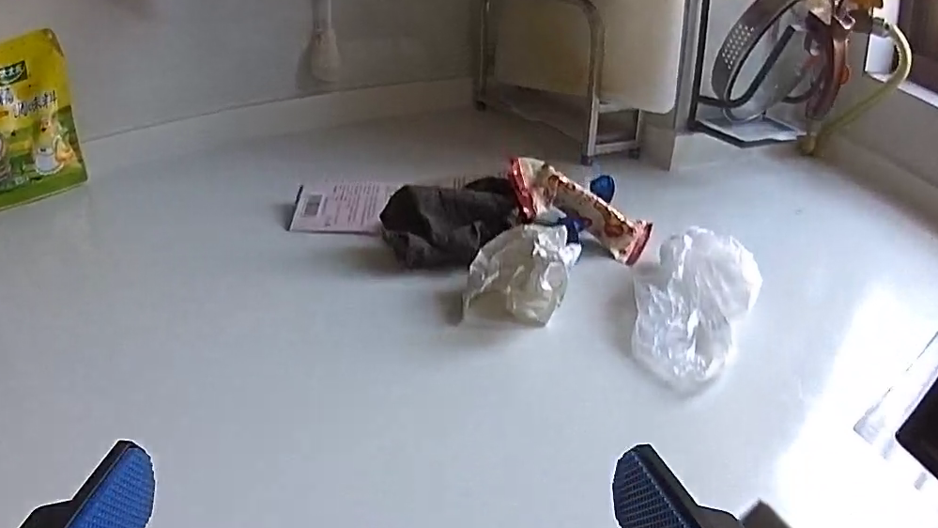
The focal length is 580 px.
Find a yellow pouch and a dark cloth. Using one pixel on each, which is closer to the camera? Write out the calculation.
Yellow pouch: pixel (16, 104), depth ~ 49.8 cm
Dark cloth: pixel (433, 227), depth ~ 38.2 cm
Compare the depths: 38.2 < 49.8
Closer to the camera: dark cloth
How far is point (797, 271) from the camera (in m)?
0.385
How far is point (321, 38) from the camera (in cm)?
60.9
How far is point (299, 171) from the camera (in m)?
0.549
